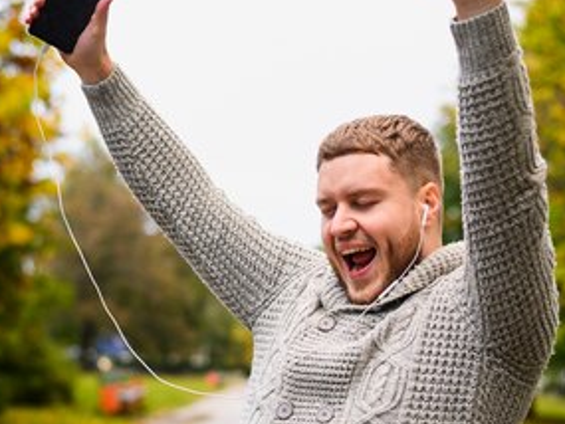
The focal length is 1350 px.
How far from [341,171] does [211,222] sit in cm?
44

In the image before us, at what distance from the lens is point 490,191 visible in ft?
7.15

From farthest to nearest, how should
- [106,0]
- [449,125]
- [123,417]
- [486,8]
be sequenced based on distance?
[449,125] → [123,417] → [106,0] → [486,8]

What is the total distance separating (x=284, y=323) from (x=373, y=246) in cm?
28

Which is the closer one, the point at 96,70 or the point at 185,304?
the point at 96,70

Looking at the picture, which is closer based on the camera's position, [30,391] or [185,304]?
[30,391]

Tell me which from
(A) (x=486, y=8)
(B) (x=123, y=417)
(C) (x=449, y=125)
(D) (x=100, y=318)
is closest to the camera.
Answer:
(A) (x=486, y=8)

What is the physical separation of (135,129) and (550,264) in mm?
982

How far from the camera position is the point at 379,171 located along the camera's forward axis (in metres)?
2.44

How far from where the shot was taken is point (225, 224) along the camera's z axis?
280 centimetres

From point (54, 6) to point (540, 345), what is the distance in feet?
4.01

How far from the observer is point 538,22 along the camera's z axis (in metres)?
26.6

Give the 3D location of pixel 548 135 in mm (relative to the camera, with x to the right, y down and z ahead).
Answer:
(5304, -1524, 27432)

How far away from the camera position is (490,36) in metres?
2.15

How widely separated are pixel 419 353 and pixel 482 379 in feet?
0.38

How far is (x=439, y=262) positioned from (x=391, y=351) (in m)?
0.21

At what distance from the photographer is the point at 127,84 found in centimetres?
288

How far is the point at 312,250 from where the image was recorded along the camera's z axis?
2.80m

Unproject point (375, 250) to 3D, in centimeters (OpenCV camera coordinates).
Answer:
(17, 7, 248)

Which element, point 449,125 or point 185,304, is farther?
point 185,304

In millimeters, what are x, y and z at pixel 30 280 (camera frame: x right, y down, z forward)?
(-4592, 1247, 24474)

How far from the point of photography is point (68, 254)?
58.0 m

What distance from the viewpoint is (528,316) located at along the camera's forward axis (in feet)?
7.37
